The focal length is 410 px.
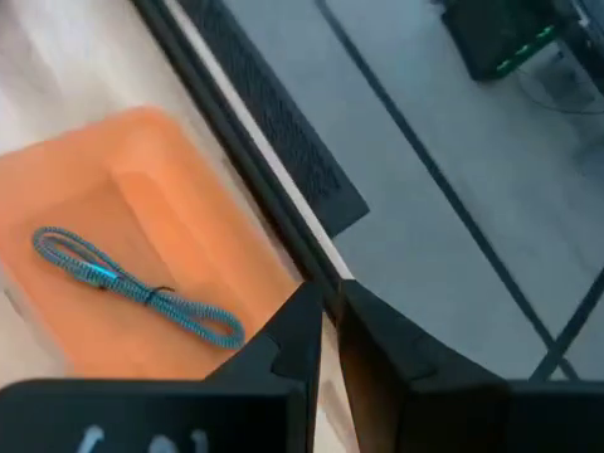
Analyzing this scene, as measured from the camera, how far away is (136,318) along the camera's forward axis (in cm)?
26.3

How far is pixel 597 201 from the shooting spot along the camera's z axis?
262.0 centimetres

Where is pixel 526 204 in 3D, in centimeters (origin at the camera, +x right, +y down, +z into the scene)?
(119.7, -11.7, 220.3)

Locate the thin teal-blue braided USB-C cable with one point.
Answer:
(135, 288)

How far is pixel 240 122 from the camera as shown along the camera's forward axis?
34.1cm

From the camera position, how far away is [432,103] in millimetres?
2072

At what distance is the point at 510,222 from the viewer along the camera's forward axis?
2.08 meters

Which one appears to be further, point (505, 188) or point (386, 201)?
point (505, 188)

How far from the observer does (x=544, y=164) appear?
2.45 metres

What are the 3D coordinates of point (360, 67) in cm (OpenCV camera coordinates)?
(26.9, -73.7, 189.5)

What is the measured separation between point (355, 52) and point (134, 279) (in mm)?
1886

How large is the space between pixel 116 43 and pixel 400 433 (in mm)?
358

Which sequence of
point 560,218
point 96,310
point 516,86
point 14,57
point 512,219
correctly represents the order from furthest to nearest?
point 516,86
point 560,218
point 512,219
point 14,57
point 96,310

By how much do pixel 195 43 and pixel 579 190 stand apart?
2.86m

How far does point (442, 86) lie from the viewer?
217.3cm

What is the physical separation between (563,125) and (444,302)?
1850 mm

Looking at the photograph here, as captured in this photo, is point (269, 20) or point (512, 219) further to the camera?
point (512, 219)

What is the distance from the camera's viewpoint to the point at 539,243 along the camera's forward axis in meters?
2.14
